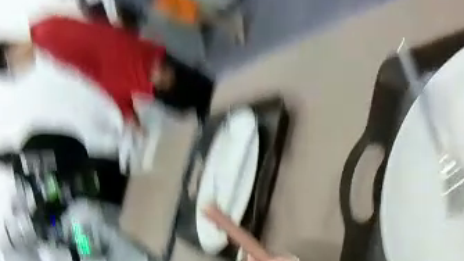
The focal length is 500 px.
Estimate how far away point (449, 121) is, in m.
0.469
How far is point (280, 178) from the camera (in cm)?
77.4
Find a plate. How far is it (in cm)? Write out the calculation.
Location: (232, 161)
Opposite edges: (209, 253), (245, 107)
Apparent span = sqrt((245 - 209)^2 + (253 - 107)^2) = 150 px
Actual span ≈ 27.6 cm
Distance from the camera = focal length * actual span / apparent span = 500 * 27.6 / 150 = 92.0 cm
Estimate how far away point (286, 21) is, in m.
3.069
